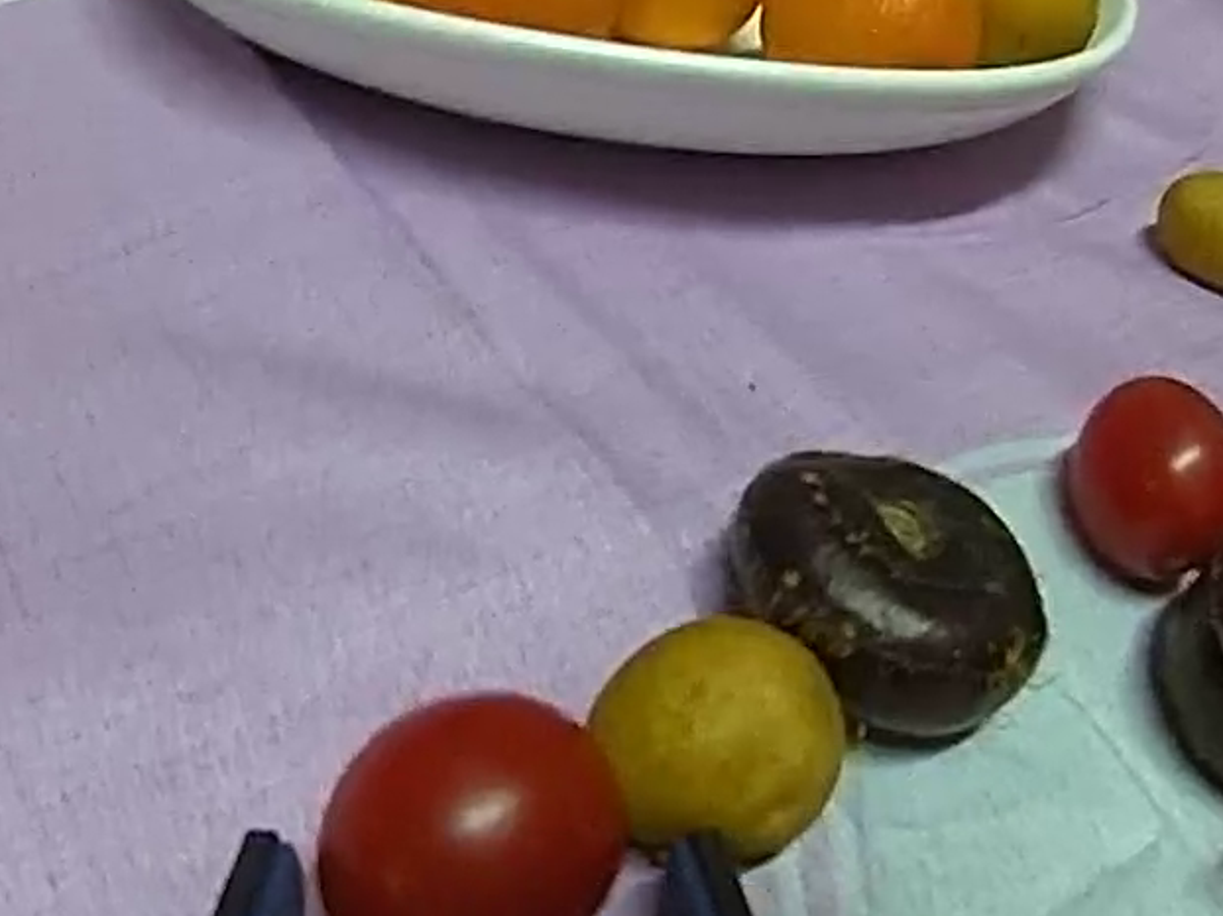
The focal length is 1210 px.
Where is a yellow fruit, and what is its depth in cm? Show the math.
Pixel: (722, 730)
Opposite edges: (680, 628), (768, 857)
Apparent size = √((768 − 680)² + (857 − 628)²) = 245 px
Real size ≈ 2.6 cm
Distance from the camera = focal length × real size / apparent size = 1210 × 2.6 / 245 = 12.8 cm
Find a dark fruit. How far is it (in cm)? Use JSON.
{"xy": [907, 588], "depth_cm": 13.4}
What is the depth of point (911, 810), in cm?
13.7
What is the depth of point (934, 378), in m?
0.186
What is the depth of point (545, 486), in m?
0.163
